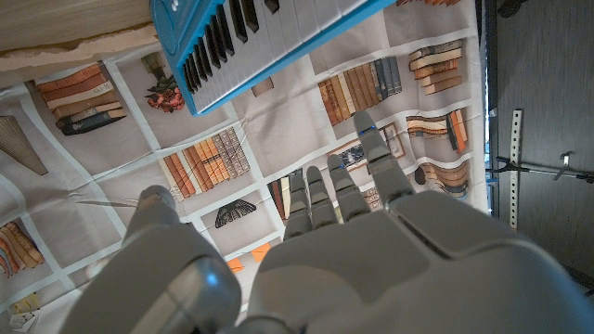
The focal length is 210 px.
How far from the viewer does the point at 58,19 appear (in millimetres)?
282

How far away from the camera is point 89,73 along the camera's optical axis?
1.408 feet

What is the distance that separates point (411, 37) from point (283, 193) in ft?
1.514

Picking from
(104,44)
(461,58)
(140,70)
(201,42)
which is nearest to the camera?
(201,42)

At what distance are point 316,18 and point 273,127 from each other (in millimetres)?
390

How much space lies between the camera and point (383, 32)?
19.50 inches

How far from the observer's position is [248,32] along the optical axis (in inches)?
6.90

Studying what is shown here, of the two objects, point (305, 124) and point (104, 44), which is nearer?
point (104, 44)

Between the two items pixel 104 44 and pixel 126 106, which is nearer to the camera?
pixel 104 44

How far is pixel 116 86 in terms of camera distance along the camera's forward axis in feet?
1.445

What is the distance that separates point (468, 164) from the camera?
60.5 cm

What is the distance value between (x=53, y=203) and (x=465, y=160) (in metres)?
1.051

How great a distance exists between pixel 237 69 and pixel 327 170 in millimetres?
384

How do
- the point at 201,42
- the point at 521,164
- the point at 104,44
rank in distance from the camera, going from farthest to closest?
1. the point at 521,164
2. the point at 104,44
3. the point at 201,42

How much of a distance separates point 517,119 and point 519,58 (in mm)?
321

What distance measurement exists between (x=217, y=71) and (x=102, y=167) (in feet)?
1.371

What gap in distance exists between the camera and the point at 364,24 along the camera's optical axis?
1.624ft

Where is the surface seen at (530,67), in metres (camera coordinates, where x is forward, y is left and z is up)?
(1.124, -1.293, 0.524)

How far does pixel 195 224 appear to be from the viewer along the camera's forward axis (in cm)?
52.1

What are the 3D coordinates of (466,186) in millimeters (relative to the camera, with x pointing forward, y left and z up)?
(615, -518, -38)

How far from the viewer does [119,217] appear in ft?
1.637

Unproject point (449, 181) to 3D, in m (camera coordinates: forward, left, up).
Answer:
(0.597, -0.455, -0.024)

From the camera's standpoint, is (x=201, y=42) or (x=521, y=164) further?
(x=521, y=164)
